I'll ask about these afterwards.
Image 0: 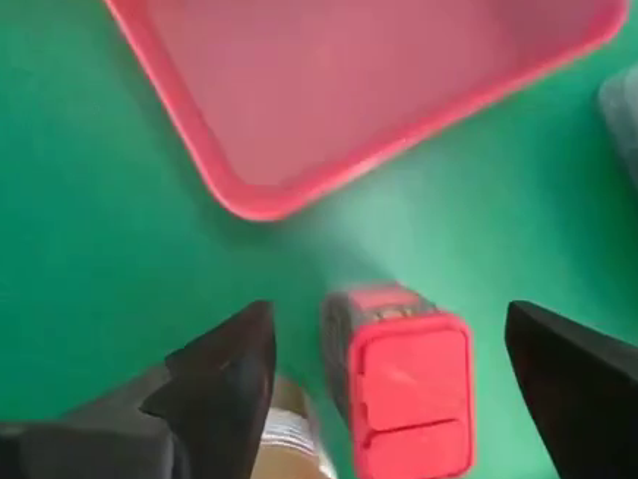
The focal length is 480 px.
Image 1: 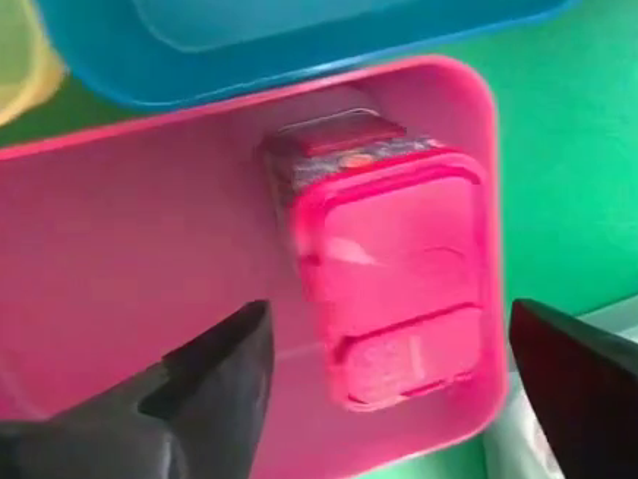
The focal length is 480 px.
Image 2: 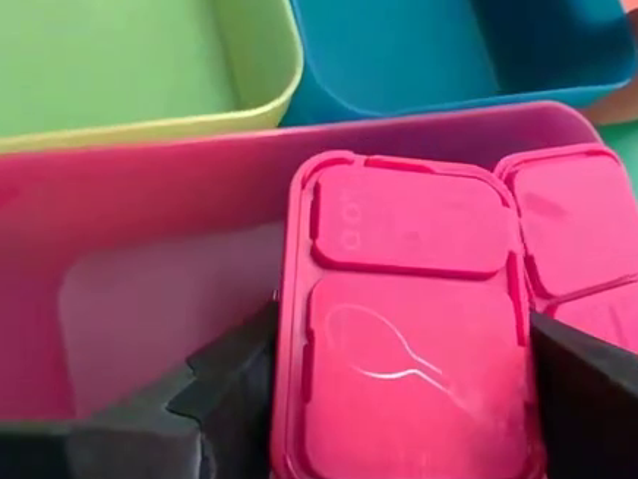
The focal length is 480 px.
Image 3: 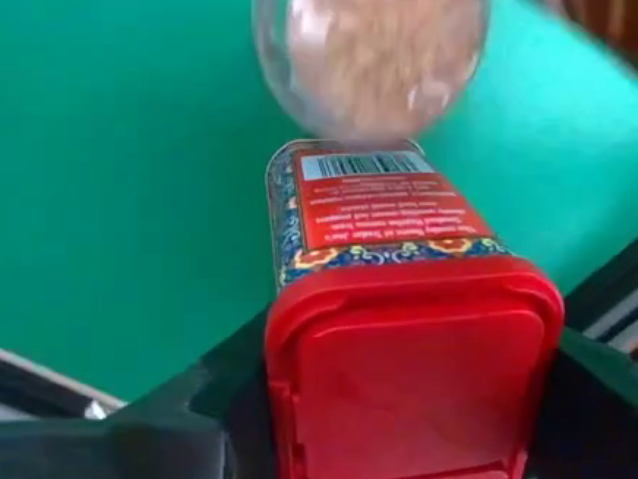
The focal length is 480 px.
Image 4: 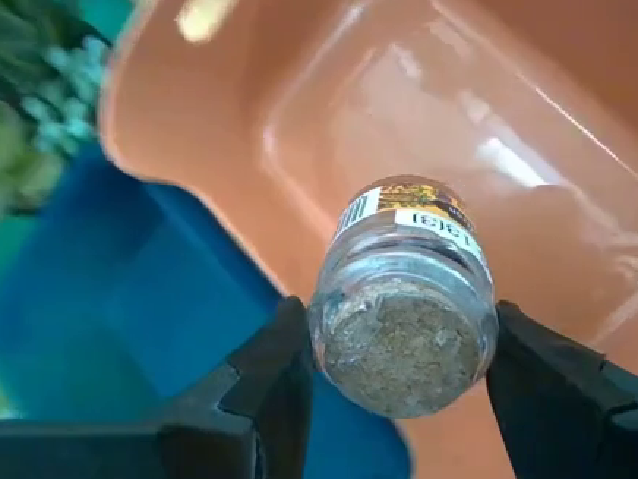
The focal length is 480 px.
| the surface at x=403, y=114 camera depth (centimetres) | 20.7 |
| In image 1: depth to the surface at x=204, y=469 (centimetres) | 6.8 |
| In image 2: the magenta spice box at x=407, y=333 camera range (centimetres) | 7.9 |
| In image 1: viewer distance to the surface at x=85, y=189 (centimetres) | 17.3 |
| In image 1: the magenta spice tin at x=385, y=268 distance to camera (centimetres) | 10.6 |
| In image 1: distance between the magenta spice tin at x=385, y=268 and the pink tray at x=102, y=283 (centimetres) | 12.3 |
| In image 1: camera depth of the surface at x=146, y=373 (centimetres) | 7.2 |
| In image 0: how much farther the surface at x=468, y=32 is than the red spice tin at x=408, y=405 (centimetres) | 9.3 |
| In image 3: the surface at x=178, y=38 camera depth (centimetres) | 12.5 |
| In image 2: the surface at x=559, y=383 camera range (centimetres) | 8.1 |
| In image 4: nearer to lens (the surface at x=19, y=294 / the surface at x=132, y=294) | surface at x=19, y=294 |
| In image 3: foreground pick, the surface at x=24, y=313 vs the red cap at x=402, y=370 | red cap at x=402, y=370 |
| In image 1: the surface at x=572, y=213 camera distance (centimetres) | 21.1 |
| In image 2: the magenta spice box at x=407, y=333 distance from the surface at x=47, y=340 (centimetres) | 12.4 |
